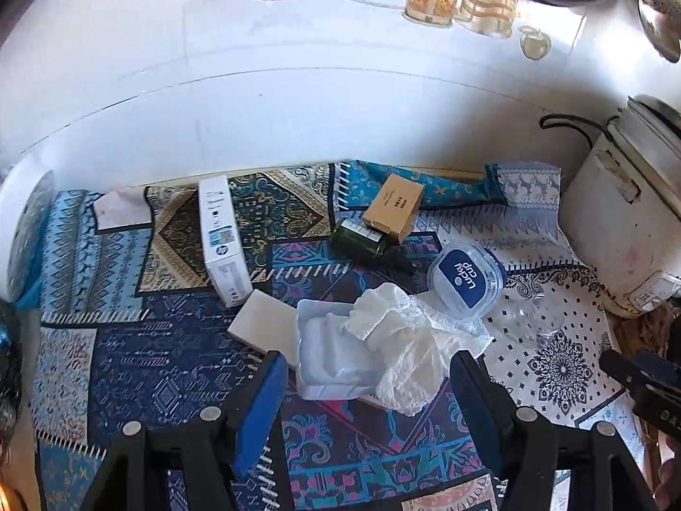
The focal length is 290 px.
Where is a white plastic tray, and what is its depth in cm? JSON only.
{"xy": [328, 355], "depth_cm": 19.8}
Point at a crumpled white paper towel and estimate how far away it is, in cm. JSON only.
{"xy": [407, 341], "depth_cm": 19.6}
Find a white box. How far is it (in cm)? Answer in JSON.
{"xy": [224, 239], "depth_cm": 21.7}
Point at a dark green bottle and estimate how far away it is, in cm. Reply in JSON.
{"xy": [359, 239], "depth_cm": 28.3}
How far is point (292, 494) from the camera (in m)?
0.180
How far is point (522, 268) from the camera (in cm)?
34.7
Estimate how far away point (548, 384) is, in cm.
26.1
